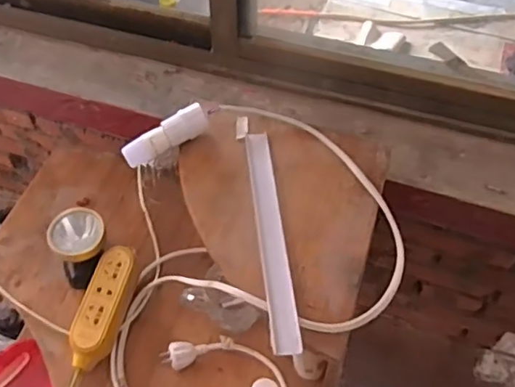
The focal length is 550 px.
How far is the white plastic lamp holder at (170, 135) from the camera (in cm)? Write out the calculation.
Edges: (127, 163), (206, 112)
Physical span ≈ 12.7 cm
Apparent span = √((206 - 127)² + (163 - 112)²) = 94 px
Depth = focal length · physical span / apparent span = 550 · 12.7 / 94 = 74.3 cm
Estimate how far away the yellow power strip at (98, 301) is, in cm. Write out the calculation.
Edges: (126, 246), (77, 369)
Physical span ≈ 18.8 cm
Apparent span = √((126 - 77)² + (369 - 246)²) = 132 px
Depth = focal length · physical span / apparent span = 550 · 18.8 / 132 = 78.3 cm
